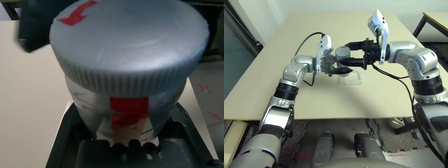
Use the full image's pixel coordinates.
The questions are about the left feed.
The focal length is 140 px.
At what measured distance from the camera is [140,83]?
0.157 ft

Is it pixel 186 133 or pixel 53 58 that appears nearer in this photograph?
pixel 186 133

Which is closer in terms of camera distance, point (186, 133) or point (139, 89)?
point (139, 89)

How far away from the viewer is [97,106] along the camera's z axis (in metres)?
0.06

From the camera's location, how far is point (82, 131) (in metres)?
0.09

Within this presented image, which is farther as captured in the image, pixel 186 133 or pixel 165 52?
pixel 186 133

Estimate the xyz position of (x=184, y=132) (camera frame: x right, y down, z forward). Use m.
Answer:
(0.040, 0.027, 0.076)

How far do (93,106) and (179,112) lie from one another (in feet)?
0.18

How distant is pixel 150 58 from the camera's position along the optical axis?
4.6 cm

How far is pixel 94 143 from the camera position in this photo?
0.212ft

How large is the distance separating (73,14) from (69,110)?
5.7 cm

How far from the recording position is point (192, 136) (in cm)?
7.3

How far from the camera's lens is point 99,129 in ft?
0.25

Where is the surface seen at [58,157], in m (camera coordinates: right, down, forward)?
(-0.025, 0.035, 0.065)

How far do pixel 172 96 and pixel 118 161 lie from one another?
0.04 metres

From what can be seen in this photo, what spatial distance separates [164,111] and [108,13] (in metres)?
0.05

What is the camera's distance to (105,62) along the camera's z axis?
46 millimetres
